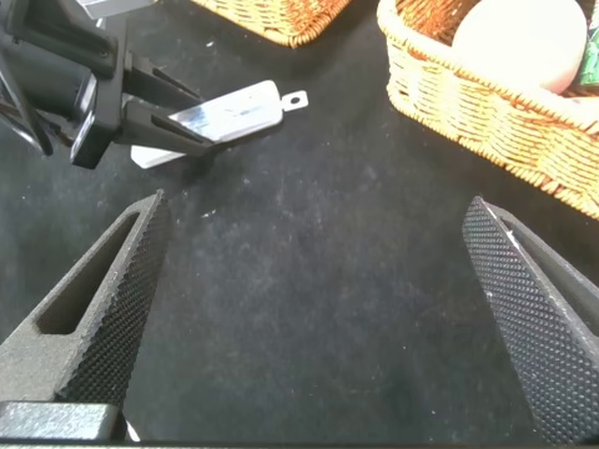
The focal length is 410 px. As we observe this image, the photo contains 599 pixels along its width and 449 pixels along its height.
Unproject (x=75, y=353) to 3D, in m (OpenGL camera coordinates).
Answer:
(-0.043, -0.025, -0.075)

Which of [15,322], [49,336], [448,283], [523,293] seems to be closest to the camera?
[49,336]

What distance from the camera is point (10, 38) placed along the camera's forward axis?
0.23m

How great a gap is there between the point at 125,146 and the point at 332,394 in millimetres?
265

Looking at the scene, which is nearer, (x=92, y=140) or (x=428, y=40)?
(x=428, y=40)

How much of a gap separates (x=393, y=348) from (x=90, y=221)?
252 millimetres

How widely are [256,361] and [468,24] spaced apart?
0.765 ft

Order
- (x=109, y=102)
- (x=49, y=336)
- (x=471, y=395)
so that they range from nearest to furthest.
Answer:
(x=49, y=336) → (x=471, y=395) → (x=109, y=102)

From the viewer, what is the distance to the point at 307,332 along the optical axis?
0.24 meters

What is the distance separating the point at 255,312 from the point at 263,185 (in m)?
0.09

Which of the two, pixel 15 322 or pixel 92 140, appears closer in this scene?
pixel 92 140

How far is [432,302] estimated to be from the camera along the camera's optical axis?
224 mm

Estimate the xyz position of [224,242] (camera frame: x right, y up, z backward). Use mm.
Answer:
(-52, -13, -278)

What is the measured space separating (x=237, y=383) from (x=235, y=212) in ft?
0.37

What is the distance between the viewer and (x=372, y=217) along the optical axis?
0.26 meters

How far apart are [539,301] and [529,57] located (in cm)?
18.0

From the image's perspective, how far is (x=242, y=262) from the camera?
10.51 inches

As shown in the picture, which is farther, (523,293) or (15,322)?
(15,322)

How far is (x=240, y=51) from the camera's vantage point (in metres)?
0.35

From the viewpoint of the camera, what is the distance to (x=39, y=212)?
0.34 m

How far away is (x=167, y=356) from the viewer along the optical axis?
0.830 feet

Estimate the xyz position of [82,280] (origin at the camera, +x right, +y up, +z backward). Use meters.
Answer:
(-0.050, -0.013, -0.092)

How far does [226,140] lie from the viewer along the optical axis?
1.012 feet
